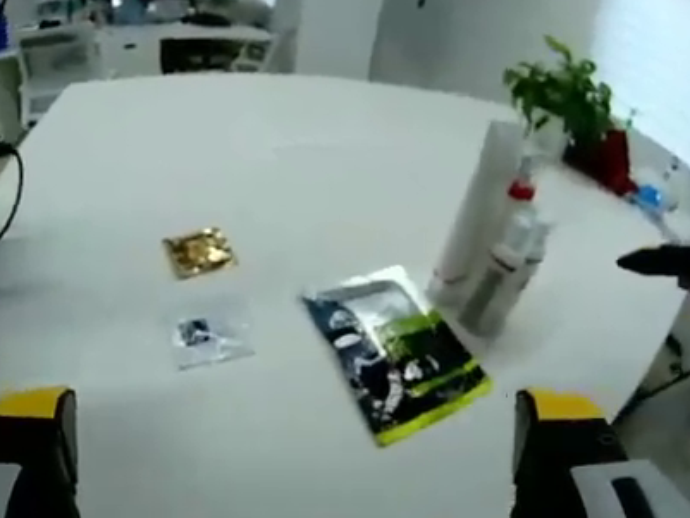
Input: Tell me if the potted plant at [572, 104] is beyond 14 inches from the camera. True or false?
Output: true
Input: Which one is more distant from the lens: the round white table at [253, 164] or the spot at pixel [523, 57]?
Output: the spot at pixel [523, 57]
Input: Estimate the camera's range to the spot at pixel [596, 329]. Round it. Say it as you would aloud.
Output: fifteen inches
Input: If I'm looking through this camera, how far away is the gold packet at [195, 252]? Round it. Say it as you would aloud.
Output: fourteen inches
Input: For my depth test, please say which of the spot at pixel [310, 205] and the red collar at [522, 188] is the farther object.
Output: the spot at pixel [310, 205]
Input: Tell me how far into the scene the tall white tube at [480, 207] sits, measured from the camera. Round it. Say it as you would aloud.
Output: eleven inches
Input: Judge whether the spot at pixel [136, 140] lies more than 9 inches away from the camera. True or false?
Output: true
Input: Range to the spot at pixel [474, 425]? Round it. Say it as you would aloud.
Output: ten inches
